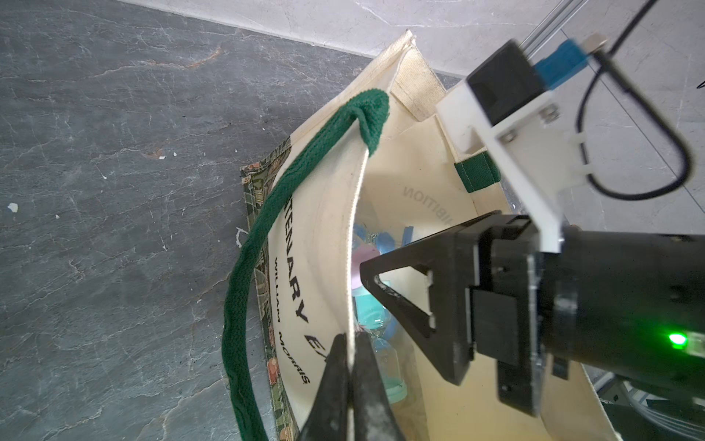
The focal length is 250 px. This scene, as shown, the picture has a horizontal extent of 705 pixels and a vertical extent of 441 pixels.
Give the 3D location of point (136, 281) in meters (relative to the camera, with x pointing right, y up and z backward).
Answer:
(-0.223, -0.066, -0.255)

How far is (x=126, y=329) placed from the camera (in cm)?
23.8

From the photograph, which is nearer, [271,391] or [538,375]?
[538,375]

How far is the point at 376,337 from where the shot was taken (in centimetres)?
26.2

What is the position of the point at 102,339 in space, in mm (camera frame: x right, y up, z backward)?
(-232, -109, -230)

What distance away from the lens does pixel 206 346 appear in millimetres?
257

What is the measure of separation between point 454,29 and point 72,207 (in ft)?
2.496

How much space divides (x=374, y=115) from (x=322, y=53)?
50.3cm

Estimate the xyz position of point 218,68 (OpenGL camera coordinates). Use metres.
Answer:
(-0.212, 0.218, -0.395)

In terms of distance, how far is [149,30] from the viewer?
0.369 m

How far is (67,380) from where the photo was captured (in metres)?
0.212

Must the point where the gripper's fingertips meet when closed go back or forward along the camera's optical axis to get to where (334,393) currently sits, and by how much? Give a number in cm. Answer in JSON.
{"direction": "back", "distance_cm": 2.8}

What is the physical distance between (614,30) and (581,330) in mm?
824

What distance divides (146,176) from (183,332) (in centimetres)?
17.8

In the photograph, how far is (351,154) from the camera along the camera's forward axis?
0.337ft

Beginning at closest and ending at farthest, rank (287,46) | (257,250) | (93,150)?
(257,250)
(93,150)
(287,46)

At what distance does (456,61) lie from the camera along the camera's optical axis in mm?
684

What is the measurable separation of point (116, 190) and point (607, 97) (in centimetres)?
96.2

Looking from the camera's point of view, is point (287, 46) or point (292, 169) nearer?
point (292, 169)

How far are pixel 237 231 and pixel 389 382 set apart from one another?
24.0 cm

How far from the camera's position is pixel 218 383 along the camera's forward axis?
9.79 inches

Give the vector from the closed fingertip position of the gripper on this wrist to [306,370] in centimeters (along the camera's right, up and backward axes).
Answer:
(-2.1, -1.9, -2.2)

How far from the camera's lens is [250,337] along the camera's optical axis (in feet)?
0.893

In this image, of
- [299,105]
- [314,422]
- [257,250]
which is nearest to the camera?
[314,422]

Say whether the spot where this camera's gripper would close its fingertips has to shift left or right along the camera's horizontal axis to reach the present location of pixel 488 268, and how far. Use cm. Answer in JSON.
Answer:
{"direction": "right", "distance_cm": 6.7}

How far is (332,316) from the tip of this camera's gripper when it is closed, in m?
0.015

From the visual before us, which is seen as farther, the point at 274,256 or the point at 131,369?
the point at 131,369
